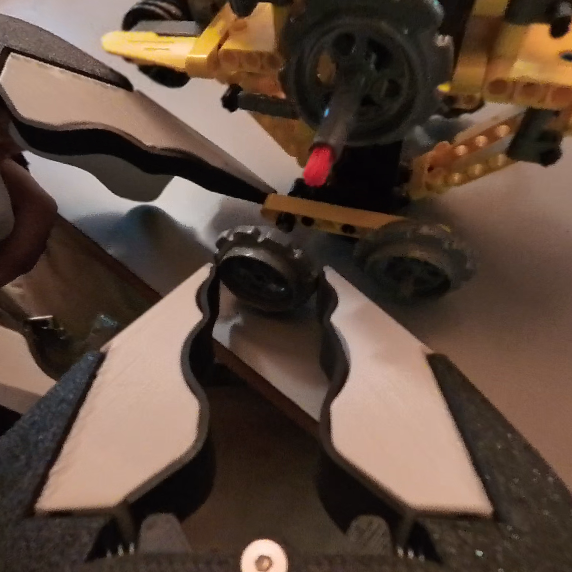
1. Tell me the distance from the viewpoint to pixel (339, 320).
4.1 in.
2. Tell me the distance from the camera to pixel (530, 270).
6.5 in.
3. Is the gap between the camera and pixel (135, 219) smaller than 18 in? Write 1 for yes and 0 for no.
1
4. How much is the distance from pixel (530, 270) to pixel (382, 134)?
4.0 in.
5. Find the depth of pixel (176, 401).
3.1 in.
